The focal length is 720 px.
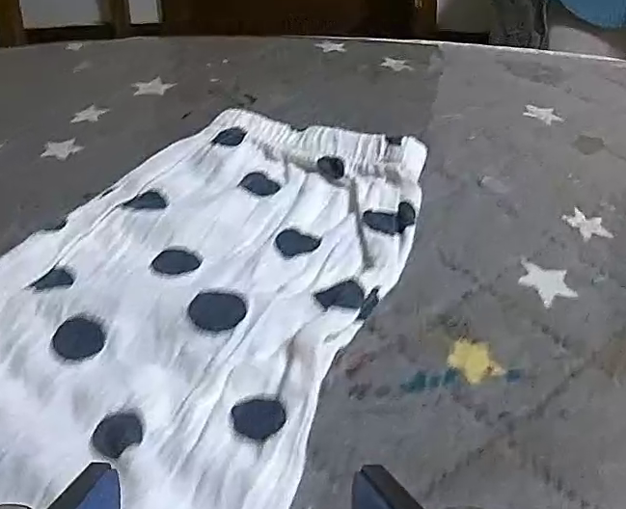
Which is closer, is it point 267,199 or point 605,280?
point 605,280

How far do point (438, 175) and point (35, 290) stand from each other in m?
0.202

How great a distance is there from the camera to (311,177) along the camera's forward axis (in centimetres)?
34.7

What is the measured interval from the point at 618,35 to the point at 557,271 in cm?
112.6

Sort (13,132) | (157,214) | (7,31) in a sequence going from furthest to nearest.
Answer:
(7,31) → (13,132) → (157,214)

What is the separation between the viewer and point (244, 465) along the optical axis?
21.0cm

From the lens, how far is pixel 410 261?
0.981 feet

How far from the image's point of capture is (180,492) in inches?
7.96

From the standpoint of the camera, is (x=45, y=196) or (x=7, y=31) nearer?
(x=45, y=196)

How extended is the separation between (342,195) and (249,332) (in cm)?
10.6

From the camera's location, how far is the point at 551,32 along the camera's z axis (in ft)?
4.103

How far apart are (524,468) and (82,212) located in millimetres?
224

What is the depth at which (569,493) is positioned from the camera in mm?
203

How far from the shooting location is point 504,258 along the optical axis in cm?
30.0

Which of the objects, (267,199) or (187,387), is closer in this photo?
(187,387)

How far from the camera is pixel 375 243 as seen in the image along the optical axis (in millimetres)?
302

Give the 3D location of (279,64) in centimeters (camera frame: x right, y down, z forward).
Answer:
(-2.2, -13.4, 48.7)

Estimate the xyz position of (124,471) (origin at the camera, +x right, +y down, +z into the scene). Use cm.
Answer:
(-5.7, 6.6, 20.5)

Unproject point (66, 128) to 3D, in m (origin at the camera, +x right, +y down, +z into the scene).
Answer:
(-0.150, -0.079, 0.415)

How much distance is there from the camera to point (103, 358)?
0.804 feet

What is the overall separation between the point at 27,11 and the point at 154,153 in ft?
7.410

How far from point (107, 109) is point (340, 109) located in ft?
0.480

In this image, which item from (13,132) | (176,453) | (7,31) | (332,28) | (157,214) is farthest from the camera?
(332,28)
